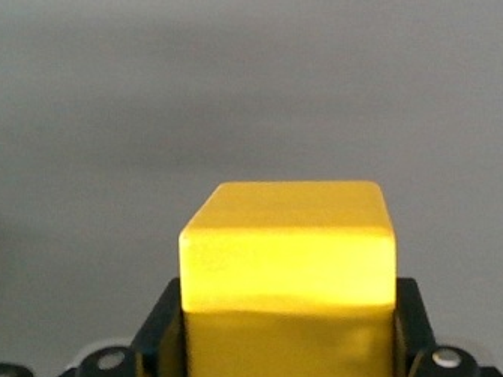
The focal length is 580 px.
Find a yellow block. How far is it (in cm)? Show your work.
Location: (287, 262)
Edge pixels: (182, 304), (394, 304)
Apparent span = 394 − 182 = 212 px
Real span ≈ 4.8 cm
Distance = focal length × real span / apparent span = 580 × 4.8 / 212 = 13.1 cm
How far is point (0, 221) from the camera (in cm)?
51.9
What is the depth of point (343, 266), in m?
0.130
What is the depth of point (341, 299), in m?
0.131
